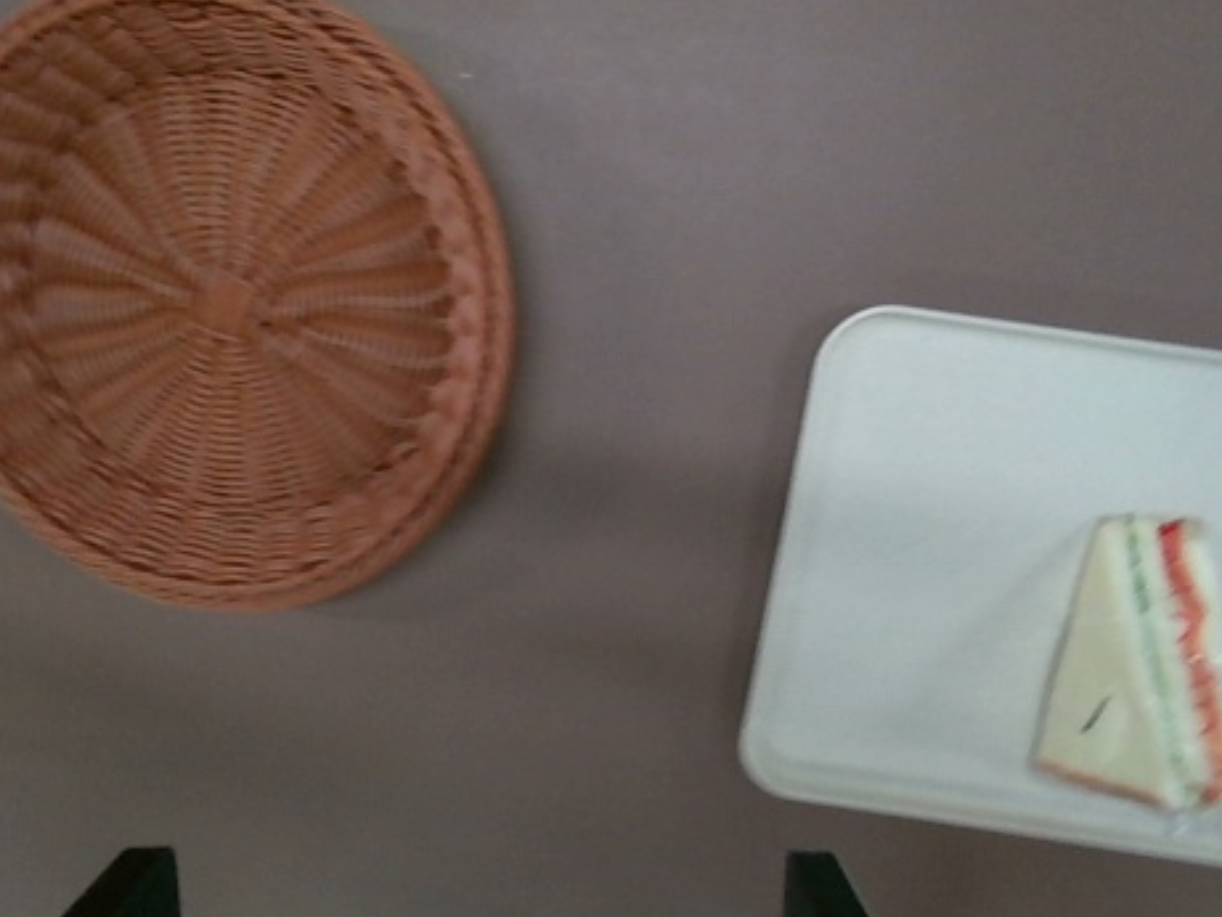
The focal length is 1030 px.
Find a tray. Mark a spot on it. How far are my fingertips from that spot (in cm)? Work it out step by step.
Where the fingertips would meet: at (490, 862), depth ~ 16.3 cm
Tray: at (931, 573), depth ~ 53.2 cm
Forward = object depth - fingertip depth = 53.2 - 16.3 = 36.9 cm
Right of the fingertips ~ 20.1 cm
Down from the fingertips ~ -3.1 cm
Total distance = sqrt(forward**2 + right**2 + down**2) = sqrt(36.9**2 + 20.1**2 + (-3.1)**2) = 42.1 cm
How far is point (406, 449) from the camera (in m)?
0.516
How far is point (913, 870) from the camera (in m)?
0.579
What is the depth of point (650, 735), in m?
0.571
